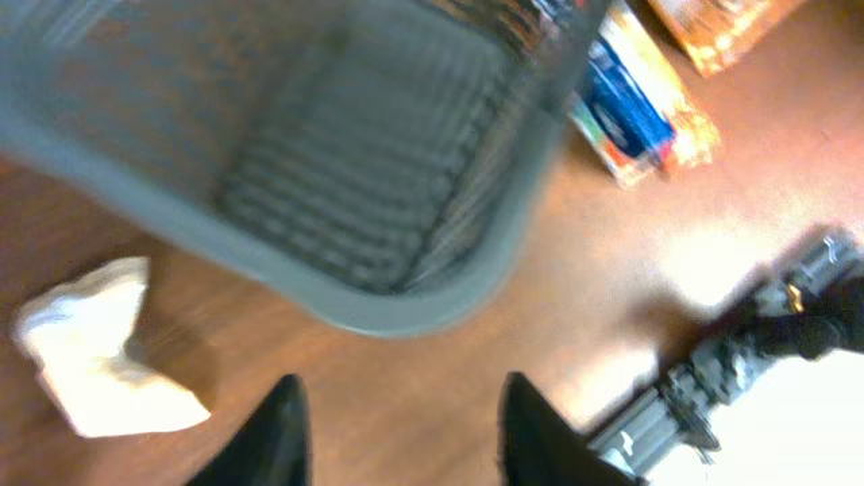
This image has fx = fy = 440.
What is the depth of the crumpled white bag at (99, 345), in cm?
41.6
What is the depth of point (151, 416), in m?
0.392
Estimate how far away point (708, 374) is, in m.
0.480
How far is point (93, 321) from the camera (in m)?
0.395
